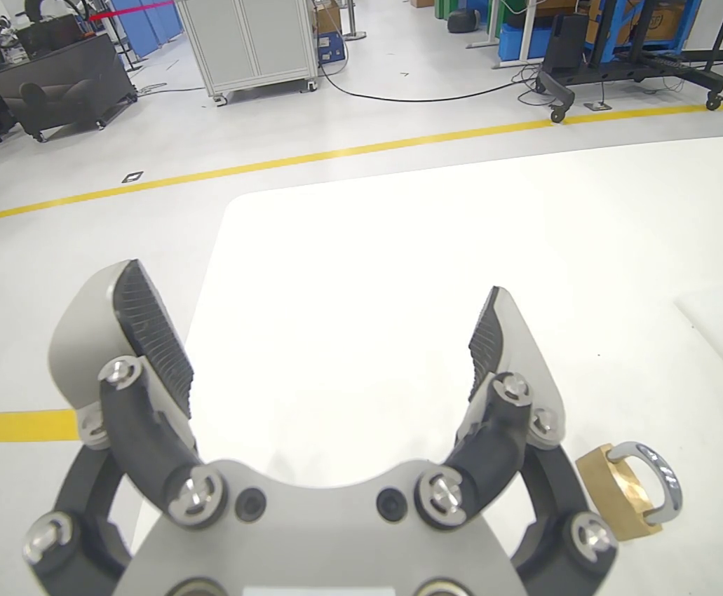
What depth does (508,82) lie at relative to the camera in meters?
2.390

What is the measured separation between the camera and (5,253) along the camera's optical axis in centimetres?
157.6

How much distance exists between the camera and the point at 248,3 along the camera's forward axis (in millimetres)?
2174

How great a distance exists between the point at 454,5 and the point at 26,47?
4794mm

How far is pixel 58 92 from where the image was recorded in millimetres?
2352

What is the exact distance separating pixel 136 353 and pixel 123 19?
6.275 metres

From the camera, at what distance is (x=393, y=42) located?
140.08 inches

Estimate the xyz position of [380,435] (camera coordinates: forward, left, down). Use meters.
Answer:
(0.236, -0.013, 0.094)

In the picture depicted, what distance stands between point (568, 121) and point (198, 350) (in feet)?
7.715

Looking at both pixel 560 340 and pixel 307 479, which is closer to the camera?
pixel 307 479

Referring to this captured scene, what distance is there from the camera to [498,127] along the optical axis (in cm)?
195.1

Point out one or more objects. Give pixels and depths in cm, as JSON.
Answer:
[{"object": "padlock", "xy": [620, 493], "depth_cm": 18.0}]

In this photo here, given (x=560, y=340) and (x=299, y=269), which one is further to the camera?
(x=299, y=269)

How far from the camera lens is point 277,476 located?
223 mm

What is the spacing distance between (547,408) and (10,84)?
162.34 inches

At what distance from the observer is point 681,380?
0.242 meters

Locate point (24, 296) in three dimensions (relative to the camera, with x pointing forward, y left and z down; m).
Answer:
(1.336, 1.533, 0.005)

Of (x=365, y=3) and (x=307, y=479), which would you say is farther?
(x=365, y=3)
